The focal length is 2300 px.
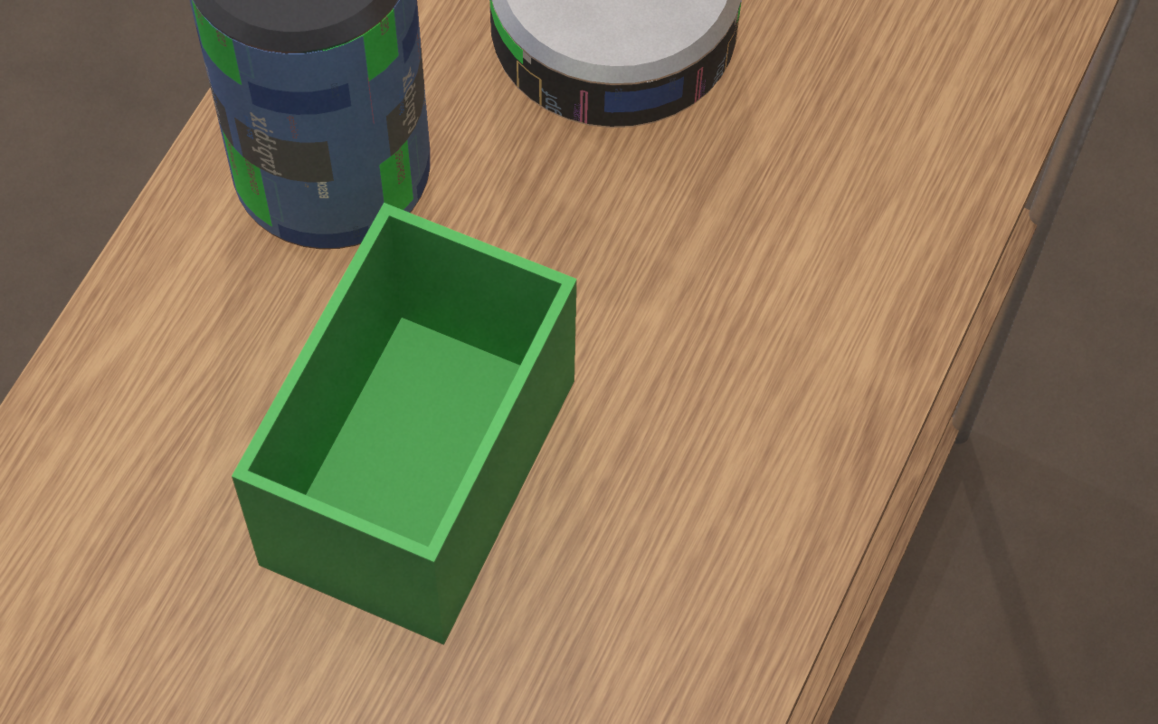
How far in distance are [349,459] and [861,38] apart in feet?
0.77

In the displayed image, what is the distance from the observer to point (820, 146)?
777mm

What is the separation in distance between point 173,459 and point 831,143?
0.24 m

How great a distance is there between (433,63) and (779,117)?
12.0 cm

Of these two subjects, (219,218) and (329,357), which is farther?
(219,218)

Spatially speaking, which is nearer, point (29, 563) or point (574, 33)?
point (29, 563)

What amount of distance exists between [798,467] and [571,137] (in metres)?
0.14

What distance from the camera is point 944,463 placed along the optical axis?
3.930 feet

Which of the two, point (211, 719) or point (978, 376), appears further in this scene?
point (978, 376)

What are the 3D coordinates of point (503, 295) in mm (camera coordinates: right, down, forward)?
(-23, -20, 697)

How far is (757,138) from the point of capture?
0.78m

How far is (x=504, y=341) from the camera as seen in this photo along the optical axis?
72.5 centimetres

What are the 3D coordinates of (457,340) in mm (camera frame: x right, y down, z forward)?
(-39, -7, 739)

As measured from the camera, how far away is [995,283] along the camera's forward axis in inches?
39.37

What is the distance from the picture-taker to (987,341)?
111.8cm

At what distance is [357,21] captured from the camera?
65.2 cm

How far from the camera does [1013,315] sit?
109.0cm
